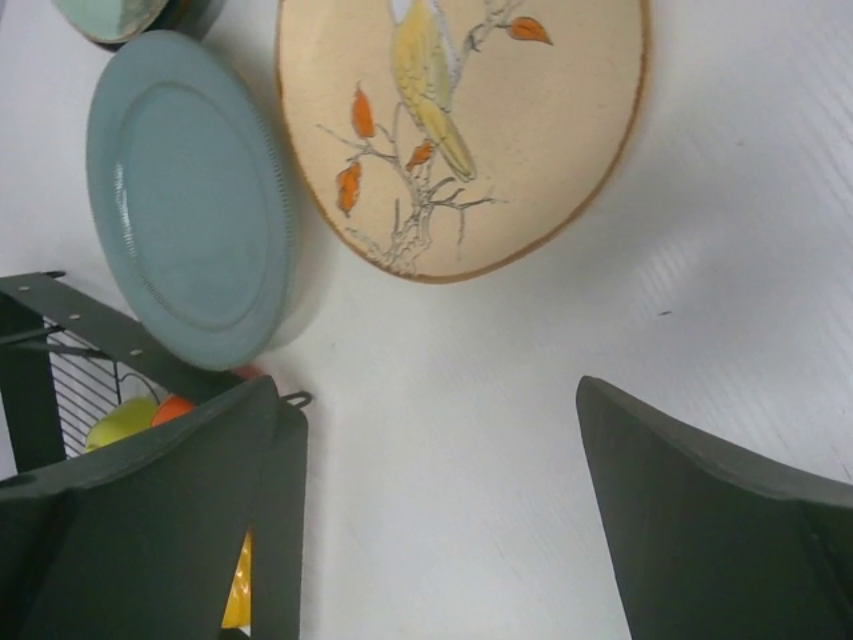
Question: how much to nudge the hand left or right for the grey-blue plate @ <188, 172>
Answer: Should be 6.4 inches left.

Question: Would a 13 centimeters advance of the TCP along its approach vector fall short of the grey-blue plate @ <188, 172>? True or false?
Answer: true

